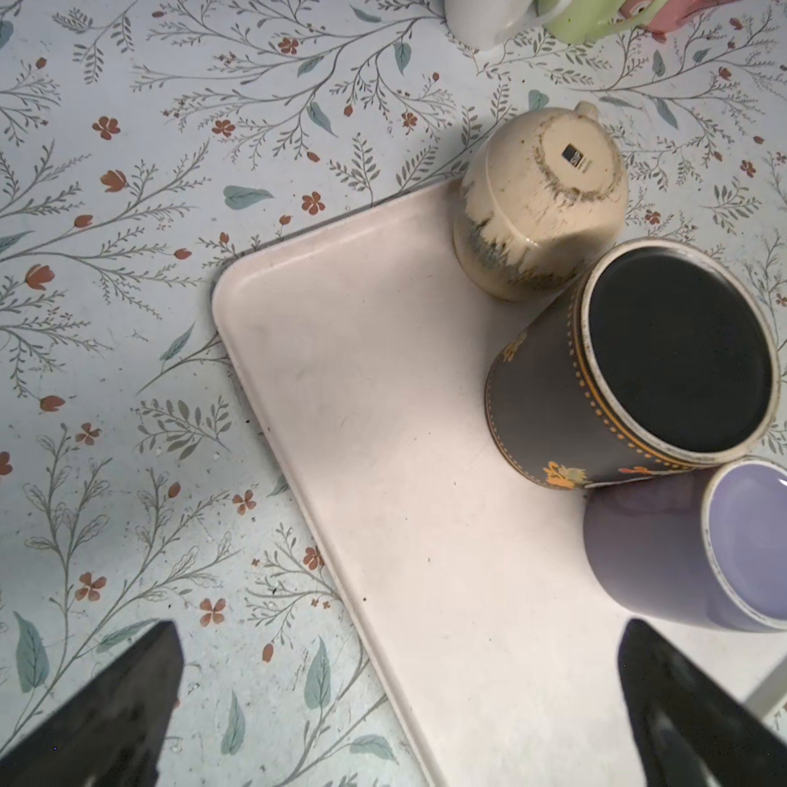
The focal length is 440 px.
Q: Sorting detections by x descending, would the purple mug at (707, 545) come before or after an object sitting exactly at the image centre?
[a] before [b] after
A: [a]
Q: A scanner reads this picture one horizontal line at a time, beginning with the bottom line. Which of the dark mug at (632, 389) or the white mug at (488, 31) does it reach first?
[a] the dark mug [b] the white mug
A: [a]
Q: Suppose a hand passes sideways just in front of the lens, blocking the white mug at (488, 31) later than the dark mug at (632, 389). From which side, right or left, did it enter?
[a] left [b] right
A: [b]
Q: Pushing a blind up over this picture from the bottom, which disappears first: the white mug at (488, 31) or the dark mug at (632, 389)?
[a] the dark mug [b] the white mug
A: [a]
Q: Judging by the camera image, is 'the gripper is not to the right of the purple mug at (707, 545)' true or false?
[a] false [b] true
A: [b]
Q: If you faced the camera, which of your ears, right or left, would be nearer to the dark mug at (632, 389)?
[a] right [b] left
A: [b]
